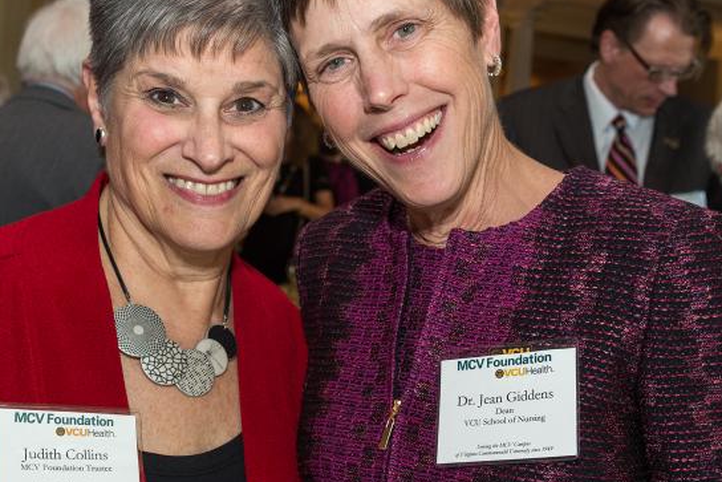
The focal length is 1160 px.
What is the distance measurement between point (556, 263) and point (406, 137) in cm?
22

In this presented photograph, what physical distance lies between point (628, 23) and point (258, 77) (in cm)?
237

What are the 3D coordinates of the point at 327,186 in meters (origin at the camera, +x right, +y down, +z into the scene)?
(-0.20, -0.32, 6.78)

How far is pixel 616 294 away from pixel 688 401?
131 mm

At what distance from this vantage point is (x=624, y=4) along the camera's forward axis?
359cm

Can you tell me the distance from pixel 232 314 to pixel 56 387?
0.35 meters

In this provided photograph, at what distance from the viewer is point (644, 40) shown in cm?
348

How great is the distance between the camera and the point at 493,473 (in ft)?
4.18

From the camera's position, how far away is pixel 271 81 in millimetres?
1436

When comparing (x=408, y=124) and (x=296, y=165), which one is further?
(x=296, y=165)

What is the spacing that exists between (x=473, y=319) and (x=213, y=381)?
0.38 m

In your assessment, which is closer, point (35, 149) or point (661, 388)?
point (661, 388)

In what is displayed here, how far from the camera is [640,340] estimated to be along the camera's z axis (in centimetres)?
123

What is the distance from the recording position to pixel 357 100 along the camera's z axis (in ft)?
4.46

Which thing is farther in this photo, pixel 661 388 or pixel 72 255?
pixel 72 255

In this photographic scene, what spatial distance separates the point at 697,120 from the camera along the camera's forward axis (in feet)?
12.0

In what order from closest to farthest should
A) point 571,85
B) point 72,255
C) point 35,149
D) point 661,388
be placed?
point 661,388 < point 72,255 < point 35,149 < point 571,85

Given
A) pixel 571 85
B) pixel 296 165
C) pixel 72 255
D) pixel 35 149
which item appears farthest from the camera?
pixel 296 165

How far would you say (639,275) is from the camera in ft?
4.06

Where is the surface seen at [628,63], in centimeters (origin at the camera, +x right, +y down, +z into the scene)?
(81, -54, 352)

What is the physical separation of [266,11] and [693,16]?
2550 millimetres

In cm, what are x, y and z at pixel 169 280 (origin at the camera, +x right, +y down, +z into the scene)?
(-26, 5, 154)

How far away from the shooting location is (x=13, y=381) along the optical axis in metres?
1.32
